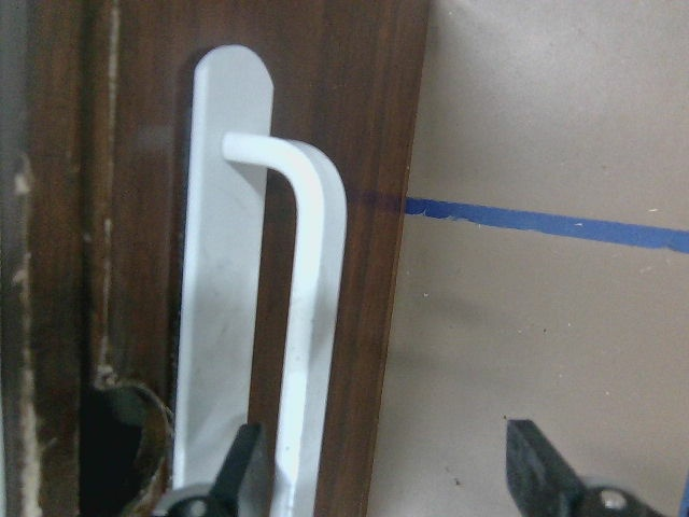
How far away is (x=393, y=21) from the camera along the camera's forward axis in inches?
8.54

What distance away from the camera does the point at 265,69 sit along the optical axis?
0.427 ft

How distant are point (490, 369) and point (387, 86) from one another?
0.15 metres

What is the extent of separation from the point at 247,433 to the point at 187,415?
2.1cm

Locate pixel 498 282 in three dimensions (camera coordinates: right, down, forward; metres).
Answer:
(0.078, 0.011, 0.256)

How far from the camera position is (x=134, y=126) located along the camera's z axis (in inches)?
4.13

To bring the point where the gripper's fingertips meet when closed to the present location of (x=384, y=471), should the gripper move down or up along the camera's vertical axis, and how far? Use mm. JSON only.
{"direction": "down", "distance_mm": 68}

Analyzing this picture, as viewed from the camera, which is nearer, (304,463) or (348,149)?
(304,463)

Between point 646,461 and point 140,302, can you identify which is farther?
point 646,461

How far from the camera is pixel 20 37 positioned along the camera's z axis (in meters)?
0.09

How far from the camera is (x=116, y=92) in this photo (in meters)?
0.10

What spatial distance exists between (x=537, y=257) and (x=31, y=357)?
0.22 metres

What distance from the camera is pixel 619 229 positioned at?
9.01 inches

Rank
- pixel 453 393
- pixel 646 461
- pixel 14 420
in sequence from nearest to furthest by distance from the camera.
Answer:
pixel 14 420 → pixel 646 461 → pixel 453 393

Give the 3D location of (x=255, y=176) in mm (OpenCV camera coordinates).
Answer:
(-24, -23, 134)

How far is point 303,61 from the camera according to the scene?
0.16 metres

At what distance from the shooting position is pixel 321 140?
176mm

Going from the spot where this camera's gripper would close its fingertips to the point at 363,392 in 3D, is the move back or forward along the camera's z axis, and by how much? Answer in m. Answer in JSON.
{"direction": "forward", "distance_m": 0.105}

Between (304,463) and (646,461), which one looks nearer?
(304,463)

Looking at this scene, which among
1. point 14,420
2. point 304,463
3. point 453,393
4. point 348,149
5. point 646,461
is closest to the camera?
point 14,420

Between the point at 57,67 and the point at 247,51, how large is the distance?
4.6 cm

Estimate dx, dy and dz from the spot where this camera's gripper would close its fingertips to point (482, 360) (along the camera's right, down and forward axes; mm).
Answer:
(60, -5, 104)

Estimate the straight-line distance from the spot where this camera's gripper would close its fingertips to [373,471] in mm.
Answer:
159

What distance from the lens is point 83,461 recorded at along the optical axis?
4.37 inches

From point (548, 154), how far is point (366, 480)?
209 mm

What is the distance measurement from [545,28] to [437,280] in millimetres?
133

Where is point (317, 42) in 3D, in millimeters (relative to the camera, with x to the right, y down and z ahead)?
(-9, -70, 162)
